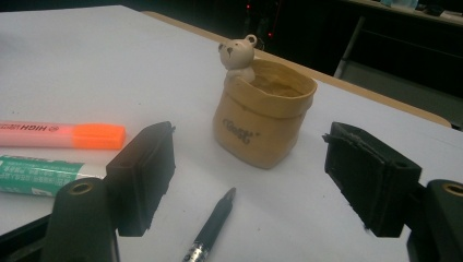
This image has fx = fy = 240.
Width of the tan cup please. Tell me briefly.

Just about 0.072 m.

